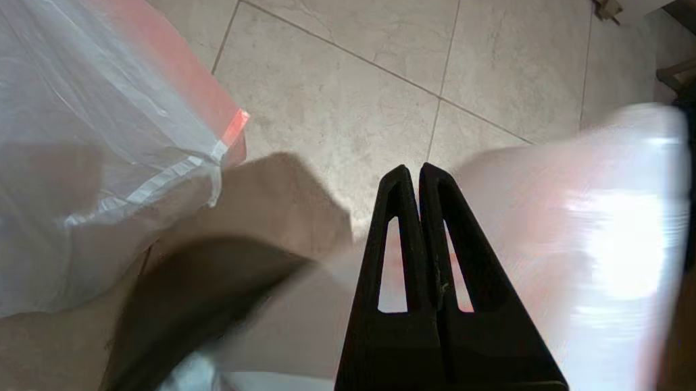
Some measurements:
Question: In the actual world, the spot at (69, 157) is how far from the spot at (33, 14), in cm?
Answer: Roughly 8.9 centimeters.

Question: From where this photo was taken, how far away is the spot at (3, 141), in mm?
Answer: Roughly 239 millimeters.

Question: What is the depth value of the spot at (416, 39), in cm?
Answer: Roughly 71.9 centimeters.

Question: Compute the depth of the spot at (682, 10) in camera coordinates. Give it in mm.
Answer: Roughly 1123 millimeters.

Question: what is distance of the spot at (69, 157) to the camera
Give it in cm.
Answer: Roughly 26.0 centimeters.

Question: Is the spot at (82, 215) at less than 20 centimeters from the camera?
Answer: No.

